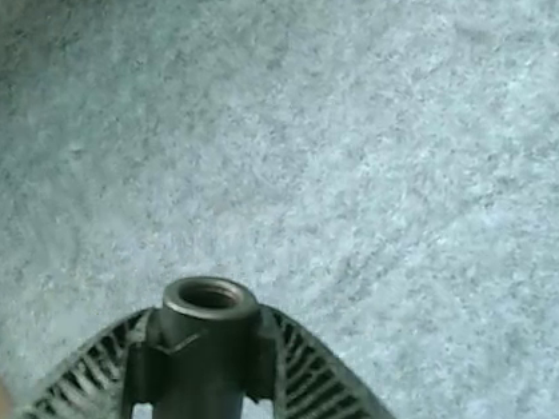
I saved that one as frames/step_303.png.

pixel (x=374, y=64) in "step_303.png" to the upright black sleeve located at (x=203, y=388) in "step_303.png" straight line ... 0.148 metres
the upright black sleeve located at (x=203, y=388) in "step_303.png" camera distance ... 0.115 metres
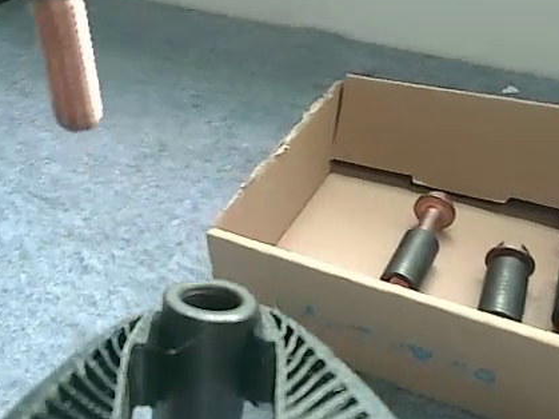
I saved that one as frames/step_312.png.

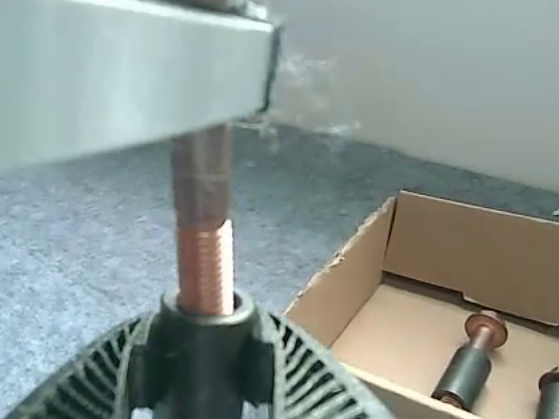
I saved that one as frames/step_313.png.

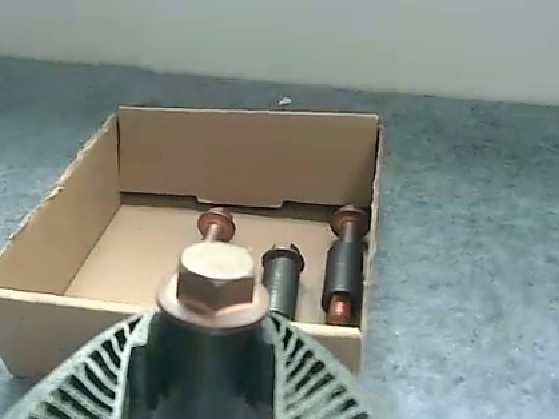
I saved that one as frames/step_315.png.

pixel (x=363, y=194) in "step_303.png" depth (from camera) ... 0.205 metres
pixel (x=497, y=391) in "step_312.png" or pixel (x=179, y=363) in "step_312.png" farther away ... pixel (x=497, y=391) in "step_312.png"
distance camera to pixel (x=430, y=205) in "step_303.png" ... 0.194 metres
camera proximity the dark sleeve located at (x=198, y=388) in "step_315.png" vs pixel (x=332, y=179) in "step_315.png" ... the dark sleeve located at (x=198, y=388) in "step_315.png"
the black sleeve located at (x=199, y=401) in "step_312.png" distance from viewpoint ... 0.116 metres
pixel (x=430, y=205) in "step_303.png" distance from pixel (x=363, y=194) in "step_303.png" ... 0.023 metres
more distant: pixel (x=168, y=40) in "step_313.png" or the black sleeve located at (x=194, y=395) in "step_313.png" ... the black sleeve located at (x=194, y=395) in "step_313.png"
